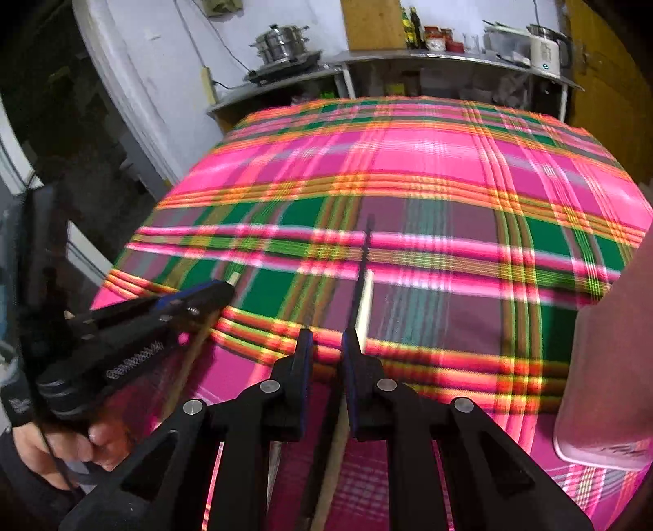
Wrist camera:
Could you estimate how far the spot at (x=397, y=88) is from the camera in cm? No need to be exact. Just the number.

101

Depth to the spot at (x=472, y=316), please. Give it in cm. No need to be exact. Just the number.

12

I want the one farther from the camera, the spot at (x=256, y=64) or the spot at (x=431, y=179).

spot at (x=256, y=64)

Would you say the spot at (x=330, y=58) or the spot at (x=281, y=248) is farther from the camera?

spot at (x=330, y=58)

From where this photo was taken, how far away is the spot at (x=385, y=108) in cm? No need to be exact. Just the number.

32

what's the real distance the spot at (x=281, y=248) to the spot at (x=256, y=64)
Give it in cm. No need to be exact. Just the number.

161

